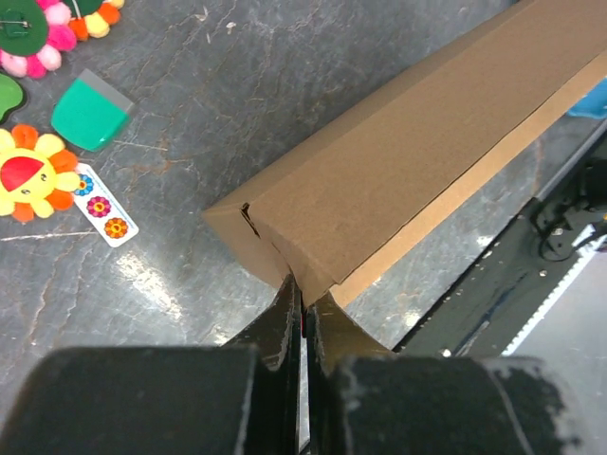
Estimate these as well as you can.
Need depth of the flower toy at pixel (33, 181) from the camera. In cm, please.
Around 27.2 cm

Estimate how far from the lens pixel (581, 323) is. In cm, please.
Around 50.2 cm

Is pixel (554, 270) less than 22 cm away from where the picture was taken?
No

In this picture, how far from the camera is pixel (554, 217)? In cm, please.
Around 45.5 cm

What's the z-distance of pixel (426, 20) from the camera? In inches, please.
Around 15.0 in

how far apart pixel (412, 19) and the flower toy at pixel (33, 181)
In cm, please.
Around 37.2 cm

